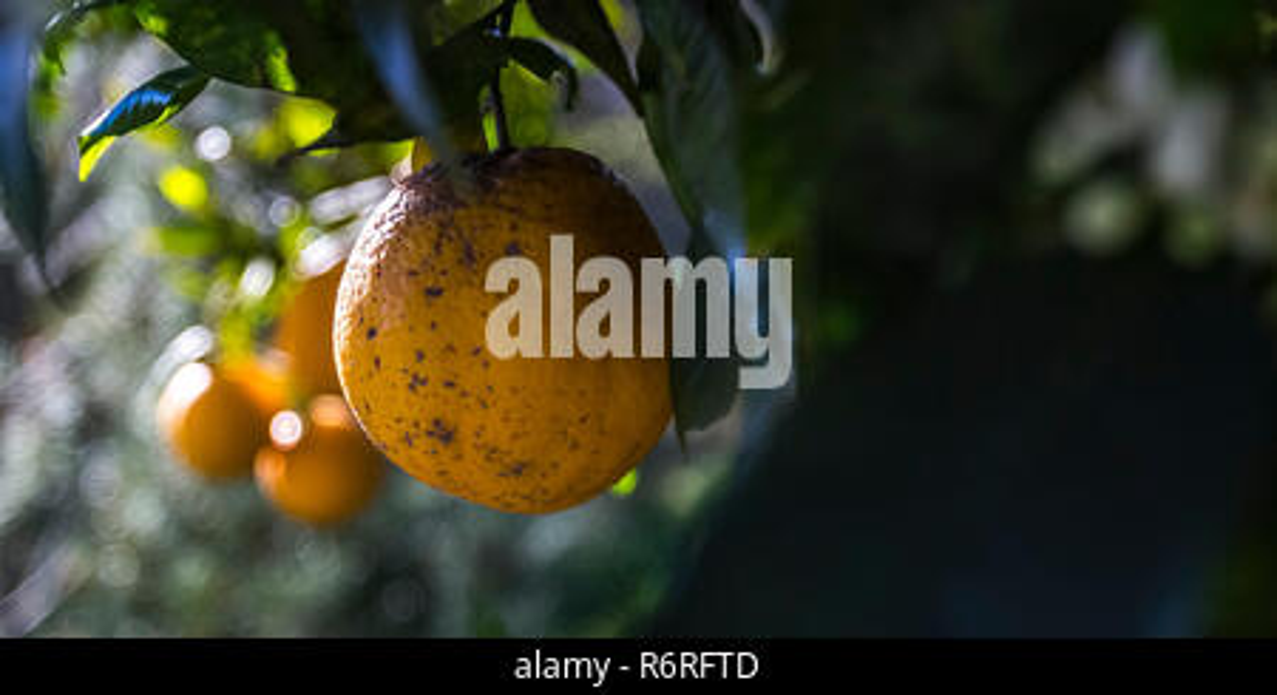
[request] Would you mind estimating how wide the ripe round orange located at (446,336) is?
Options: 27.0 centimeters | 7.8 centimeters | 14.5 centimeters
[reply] 7.8 centimeters
